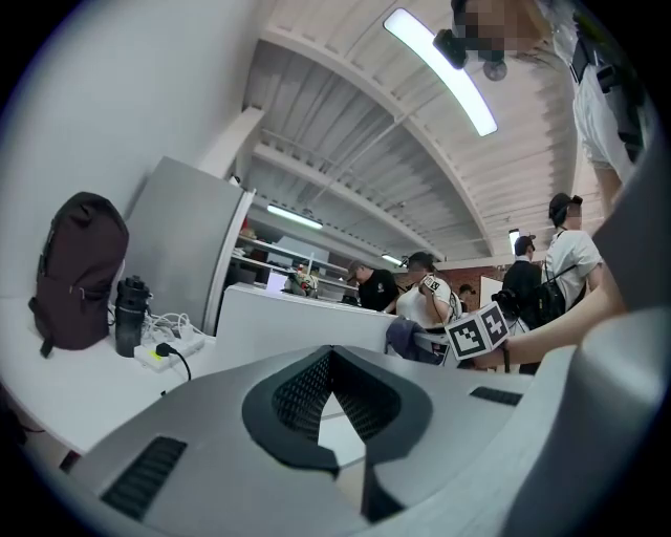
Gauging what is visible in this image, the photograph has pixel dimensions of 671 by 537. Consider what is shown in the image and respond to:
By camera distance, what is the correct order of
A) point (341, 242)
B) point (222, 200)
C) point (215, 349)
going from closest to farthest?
point (215, 349) < point (222, 200) < point (341, 242)

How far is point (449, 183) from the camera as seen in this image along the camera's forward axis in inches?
76.13

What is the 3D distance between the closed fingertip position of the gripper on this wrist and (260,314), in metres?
0.178

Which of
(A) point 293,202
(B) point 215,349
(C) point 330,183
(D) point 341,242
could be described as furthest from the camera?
(D) point 341,242

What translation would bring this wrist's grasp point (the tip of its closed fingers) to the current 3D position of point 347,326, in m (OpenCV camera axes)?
(0.020, 0.071, 0.203)

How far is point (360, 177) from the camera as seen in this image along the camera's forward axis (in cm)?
235.0

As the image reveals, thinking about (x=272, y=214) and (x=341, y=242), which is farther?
(x=341, y=242)

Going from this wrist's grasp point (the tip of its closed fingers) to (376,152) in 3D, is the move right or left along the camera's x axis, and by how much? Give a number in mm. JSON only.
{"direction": "right", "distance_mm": 571}

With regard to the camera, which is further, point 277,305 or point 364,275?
point 364,275

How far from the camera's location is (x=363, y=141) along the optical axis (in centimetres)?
168.3

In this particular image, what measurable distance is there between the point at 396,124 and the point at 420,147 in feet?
2.032

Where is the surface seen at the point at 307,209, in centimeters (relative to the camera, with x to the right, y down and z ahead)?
(-49.5, -109.5, 289.5)

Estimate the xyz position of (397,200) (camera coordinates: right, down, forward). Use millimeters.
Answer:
(1194, -1226, 2704)

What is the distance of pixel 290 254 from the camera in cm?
343.2

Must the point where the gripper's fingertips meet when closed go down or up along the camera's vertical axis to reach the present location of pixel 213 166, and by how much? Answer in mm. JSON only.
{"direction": "up", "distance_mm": 958}

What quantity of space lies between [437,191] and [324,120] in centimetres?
201.2

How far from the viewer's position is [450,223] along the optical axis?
9.562ft

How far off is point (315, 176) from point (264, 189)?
1.373m

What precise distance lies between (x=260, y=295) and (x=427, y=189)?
288.6cm

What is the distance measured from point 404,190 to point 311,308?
9.217ft

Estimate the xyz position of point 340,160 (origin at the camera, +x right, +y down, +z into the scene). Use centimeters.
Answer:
(9.6, -155.0, 206.7)

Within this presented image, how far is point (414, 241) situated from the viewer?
12.045 feet

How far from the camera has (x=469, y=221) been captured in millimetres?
2623

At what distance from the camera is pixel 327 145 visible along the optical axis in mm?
1836

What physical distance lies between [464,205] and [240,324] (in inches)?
134.63

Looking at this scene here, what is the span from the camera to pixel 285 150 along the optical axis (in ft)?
6.516

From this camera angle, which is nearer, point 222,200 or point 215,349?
point 215,349
